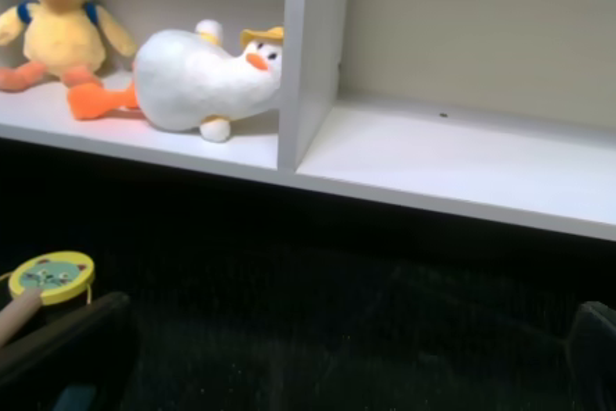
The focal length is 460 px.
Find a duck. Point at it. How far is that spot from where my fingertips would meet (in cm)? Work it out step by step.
Where the fingertips would meet: at (355, 305), depth ≈ 9.9 cm
Duck: at (200, 86), depth ≈ 33.0 cm
Ahead = object depth - fingertip depth = 33.0 - 9.9 = 23.1 cm
Right of the fingertips ≈ -11.2 cm
Down from the fingertips ≈ -8.8 cm
Total distance = √(ahead² + right² + down²) = √(23.1² + (-11.2)² + (-8.8)²) = 27.1 cm
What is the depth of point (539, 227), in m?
0.30
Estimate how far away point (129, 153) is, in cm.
32.6
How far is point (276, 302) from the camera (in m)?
0.33
